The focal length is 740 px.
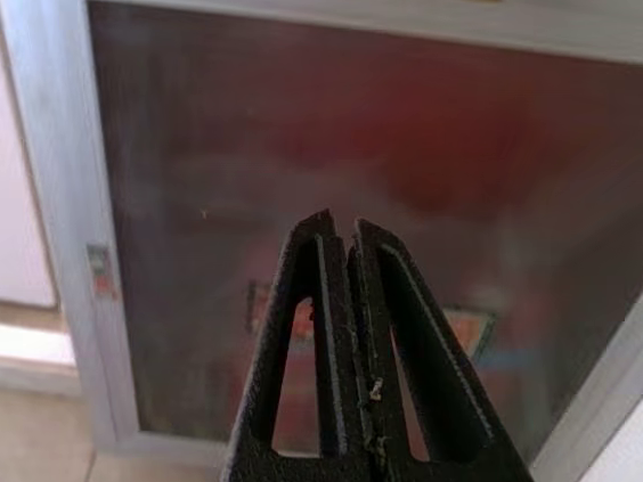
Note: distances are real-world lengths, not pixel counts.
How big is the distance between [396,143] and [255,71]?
141 mm

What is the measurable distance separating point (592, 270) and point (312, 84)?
349 millimetres

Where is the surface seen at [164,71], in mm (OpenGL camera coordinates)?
(-136, 146, -640)

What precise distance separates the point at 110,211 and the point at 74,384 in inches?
26.38

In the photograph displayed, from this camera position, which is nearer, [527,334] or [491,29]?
[491,29]

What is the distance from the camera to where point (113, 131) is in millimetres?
689

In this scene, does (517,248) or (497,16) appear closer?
(497,16)

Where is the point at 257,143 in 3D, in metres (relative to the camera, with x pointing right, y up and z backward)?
(-0.060, 0.090, -0.687)

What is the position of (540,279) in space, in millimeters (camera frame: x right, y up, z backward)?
(226, -41, -784)

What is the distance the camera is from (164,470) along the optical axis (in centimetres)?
125.3

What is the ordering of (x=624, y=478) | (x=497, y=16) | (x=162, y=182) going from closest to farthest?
(x=497, y=16)
(x=162, y=182)
(x=624, y=478)

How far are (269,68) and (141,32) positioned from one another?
0.110 meters

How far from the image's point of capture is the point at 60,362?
128.9 cm

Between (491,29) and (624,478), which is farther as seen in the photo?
(624,478)

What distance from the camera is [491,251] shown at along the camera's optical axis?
0.759m

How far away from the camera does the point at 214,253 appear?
795 mm

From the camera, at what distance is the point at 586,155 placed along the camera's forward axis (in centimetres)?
66.8

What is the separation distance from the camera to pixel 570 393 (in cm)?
91.4

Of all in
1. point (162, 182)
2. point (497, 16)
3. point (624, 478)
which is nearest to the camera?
point (497, 16)

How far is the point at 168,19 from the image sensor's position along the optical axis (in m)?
0.606

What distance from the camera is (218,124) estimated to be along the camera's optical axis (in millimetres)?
676

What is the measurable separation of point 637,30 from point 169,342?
2.014 ft

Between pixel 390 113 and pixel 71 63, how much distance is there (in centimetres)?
28.1
